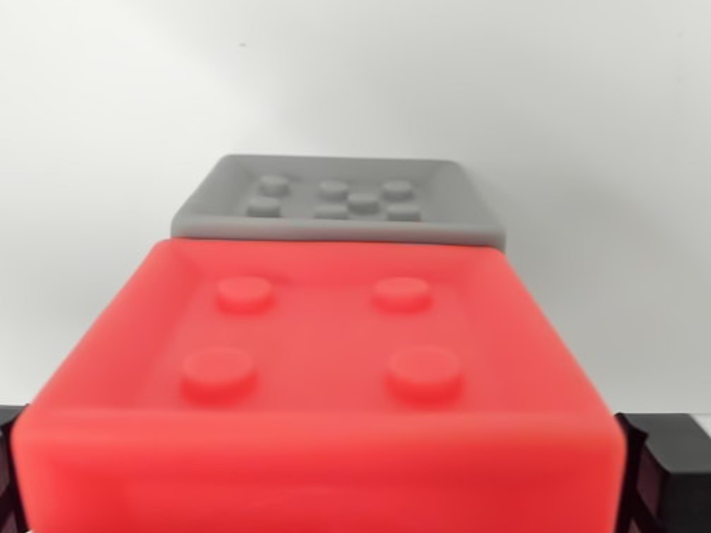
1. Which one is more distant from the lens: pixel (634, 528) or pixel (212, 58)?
Pixel (212, 58).
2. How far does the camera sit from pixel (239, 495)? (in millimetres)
About 68 millimetres.
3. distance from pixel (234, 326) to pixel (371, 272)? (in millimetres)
About 23 millimetres.
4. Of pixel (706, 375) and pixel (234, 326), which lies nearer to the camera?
Pixel (234, 326).
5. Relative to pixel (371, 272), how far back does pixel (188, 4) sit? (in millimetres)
About 55 millimetres.
